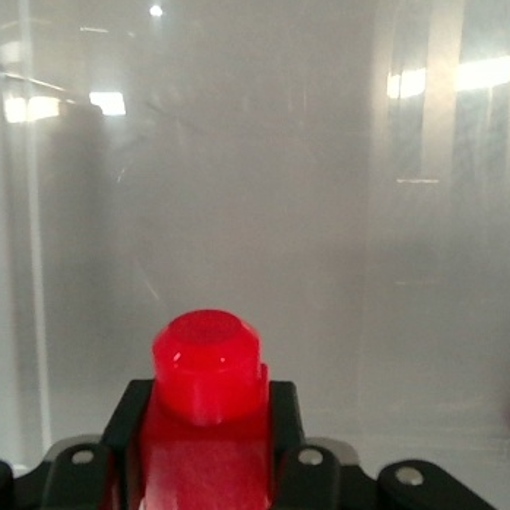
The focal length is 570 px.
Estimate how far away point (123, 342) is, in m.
0.266
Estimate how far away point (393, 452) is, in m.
0.272
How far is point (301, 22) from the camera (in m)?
0.239
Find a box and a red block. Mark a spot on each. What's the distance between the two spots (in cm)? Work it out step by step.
Box: at (212, 157), depth: about 25.0 cm
Red block: at (203, 449), depth: about 12.8 cm
Gap in the image plane: about 8.0 cm
Depth gap = 25.0 - 12.8 = 12.2 cm
Straight-line distance = sqrt(gap in the image plane^2 + depth gap^2) = sqrt(8.0^2 + 12.2^2) = 14.6 cm
